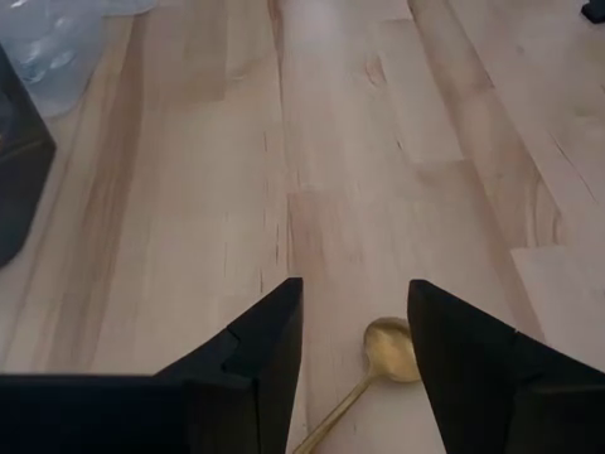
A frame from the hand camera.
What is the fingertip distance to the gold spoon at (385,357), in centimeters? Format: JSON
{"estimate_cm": 11.9}
